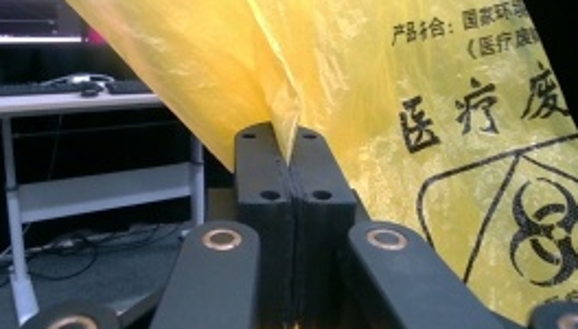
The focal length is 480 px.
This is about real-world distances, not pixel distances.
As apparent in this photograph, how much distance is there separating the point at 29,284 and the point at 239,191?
6.085ft

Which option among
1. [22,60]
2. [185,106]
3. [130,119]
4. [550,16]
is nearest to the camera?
[185,106]

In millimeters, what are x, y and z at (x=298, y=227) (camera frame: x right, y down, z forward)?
(1, 11, 83)

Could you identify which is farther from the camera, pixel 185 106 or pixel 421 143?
pixel 421 143

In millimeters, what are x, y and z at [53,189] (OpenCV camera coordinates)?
(-901, 98, 1728)

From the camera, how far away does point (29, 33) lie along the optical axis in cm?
150.6

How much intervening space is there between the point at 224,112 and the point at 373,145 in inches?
2.09

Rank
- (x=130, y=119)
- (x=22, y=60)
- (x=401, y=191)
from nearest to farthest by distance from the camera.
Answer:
(x=401, y=191)
(x=22, y=60)
(x=130, y=119)

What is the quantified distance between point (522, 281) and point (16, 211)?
1.760m

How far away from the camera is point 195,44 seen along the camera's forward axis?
0.359 ft

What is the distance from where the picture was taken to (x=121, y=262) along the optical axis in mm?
1887

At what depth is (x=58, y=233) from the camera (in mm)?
1983

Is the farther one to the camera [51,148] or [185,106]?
[51,148]

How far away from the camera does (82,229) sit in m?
2.057

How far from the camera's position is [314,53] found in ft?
0.443

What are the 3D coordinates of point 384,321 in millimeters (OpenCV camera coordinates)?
(12, 20, 64)

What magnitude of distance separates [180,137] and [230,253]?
2.025 m

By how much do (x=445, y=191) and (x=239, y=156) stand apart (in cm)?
8.7

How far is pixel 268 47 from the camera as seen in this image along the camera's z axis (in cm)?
11.3

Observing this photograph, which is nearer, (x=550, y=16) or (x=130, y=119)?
(x=550, y=16)

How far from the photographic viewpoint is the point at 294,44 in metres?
0.130

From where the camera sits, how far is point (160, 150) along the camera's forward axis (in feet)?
6.612
